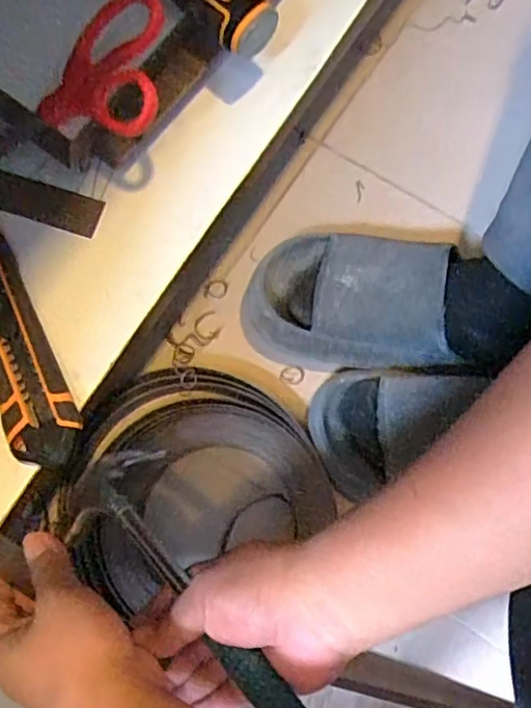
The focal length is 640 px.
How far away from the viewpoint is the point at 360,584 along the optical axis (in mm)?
303

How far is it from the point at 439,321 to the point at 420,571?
0.766ft

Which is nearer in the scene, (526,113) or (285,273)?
(285,273)

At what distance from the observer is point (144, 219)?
0.448m

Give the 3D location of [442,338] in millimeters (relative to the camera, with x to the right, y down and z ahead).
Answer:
(133, -11, 484)

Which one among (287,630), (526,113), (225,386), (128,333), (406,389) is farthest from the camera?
(526,113)

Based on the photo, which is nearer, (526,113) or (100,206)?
(100,206)

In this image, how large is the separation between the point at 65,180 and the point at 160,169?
2.61 inches

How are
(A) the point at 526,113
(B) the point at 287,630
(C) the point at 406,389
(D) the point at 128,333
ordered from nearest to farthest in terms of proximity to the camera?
(B) the point at 287,630, (D) the point at 128,333, (C) the point at 406,389, (A) the point at 526,113

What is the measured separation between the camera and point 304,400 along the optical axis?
1.806 feet

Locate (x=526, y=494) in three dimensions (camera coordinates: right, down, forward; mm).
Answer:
(104, 56, 255)

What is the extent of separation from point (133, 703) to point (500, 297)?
352 millimetres

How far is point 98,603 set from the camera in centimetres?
34.5

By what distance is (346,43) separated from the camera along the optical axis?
18.73 inches

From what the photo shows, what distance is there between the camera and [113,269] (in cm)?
44.2

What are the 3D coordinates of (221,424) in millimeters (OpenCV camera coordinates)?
(-36, 58, 524)

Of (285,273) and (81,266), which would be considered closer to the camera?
(81,266)

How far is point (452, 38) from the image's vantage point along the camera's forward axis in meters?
0.639

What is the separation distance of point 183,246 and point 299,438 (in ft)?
0.600

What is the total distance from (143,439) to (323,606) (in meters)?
0.253

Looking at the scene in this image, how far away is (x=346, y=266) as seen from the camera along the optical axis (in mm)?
511

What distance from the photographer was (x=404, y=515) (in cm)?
28.8

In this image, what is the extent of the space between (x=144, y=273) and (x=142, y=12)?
0.516 feet
